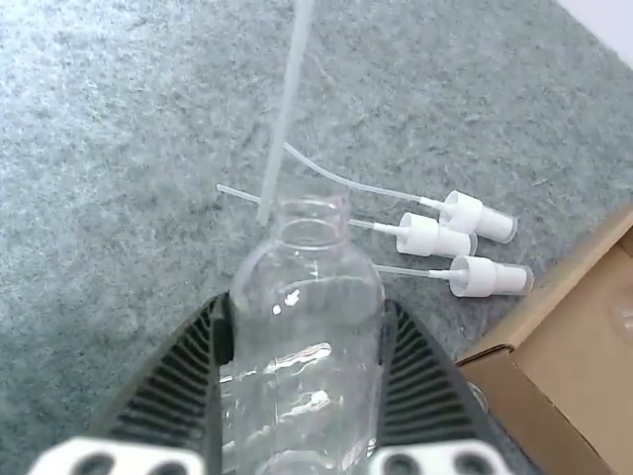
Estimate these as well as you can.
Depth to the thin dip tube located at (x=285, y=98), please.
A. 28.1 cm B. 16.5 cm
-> A. 28.1 cm
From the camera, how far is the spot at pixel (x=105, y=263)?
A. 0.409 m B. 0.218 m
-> B. 0.218 m
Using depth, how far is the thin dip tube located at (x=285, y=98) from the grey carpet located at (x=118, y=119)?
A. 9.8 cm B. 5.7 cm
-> A. 9.8 cm
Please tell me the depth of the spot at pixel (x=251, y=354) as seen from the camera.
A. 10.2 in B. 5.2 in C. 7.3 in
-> B. 5.2 in
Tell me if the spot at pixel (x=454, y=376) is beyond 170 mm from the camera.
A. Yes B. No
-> B. No
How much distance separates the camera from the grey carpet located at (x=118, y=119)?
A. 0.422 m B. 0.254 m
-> B. 0.254 m
